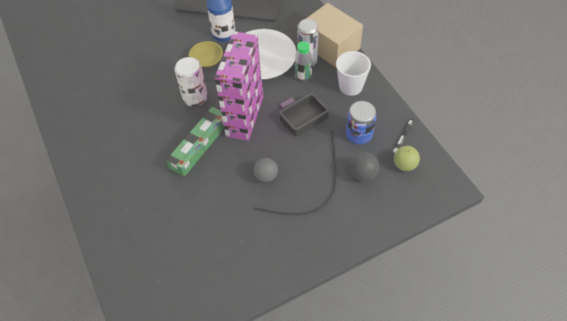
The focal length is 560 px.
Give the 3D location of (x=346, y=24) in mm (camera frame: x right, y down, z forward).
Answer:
(169, -364, 1492)

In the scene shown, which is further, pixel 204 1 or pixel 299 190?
pixel 204 1

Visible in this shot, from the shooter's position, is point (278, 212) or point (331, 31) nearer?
point (278, 212)

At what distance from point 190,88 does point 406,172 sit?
0.573m

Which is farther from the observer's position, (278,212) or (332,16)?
(332,16)

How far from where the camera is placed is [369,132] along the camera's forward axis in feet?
4.419

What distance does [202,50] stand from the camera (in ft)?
5.141

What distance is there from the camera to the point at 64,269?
6.742 feet

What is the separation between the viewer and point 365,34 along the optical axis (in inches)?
105.46

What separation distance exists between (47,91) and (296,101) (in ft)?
2.219

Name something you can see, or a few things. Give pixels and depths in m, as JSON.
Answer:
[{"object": "box", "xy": [336, 33], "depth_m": 1.475}, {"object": "can", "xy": [191, 81], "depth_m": 1.381}, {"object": "bottle", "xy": [303, 63], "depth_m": 1.436}]

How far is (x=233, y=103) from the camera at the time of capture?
1287 millimetres

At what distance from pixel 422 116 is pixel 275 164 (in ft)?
4.168

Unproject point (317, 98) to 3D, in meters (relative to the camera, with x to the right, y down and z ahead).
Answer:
(0.087, -0.159, 1.433)

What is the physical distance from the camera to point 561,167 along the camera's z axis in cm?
224.2

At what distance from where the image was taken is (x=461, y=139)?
7.643 feet

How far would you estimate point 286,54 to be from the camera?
154.6 centimetres

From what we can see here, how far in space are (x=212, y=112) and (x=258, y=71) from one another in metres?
0.157
